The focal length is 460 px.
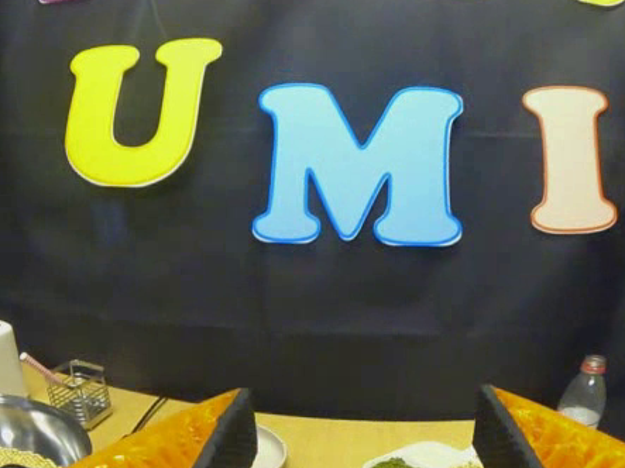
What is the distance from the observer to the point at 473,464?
53.4 cm

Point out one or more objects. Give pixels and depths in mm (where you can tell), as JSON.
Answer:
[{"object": "wire rack", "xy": [75, 389]}, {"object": "bottle", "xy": [583, 393], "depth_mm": 454}]

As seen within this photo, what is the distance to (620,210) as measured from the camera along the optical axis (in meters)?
0.678

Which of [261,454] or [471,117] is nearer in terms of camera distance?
[261,454]

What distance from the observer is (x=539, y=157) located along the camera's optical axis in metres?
0.701

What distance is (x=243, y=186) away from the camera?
0.757 meters

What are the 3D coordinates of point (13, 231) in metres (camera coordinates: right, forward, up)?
(-0.627, 0.799, -0.006)

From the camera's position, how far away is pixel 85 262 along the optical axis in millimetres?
789

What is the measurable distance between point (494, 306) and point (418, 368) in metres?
0.177

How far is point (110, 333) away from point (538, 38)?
1024 mm

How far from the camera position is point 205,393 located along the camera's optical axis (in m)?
0.778

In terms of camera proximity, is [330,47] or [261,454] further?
[330,47]

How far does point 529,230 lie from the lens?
70.6cm

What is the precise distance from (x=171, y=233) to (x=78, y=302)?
0.860ft

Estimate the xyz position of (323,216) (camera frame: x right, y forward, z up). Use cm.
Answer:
(1.8, 74.9, 3.3)

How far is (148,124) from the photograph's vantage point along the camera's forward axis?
0.767 m

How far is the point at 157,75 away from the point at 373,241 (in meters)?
0.524

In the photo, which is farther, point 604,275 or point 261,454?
point 604,275
